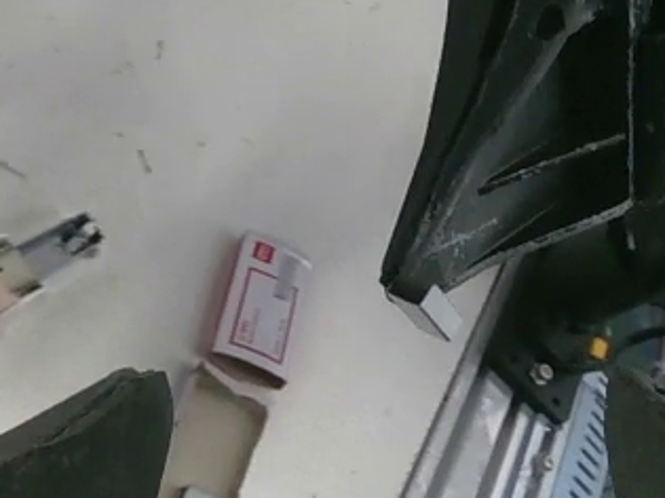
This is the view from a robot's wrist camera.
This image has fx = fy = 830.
* **depth at the spot at pixel [364, 186]:** 47.9 centimeters.
* **the spot at pixel [630, 220] → the spot at pixel [454, 355] length:** 13.0 centimeters.
* **lens-to-spot at pixel [659, 321] distance:** 60.5 centimeters.
* **the spot at pixel [575, 313] distance from lens:** 51.6 centimeters.
* **the spot at pixel [343, 321] ↔ the spot at pixel [659, 321] distance:** 29.9 centimeters.
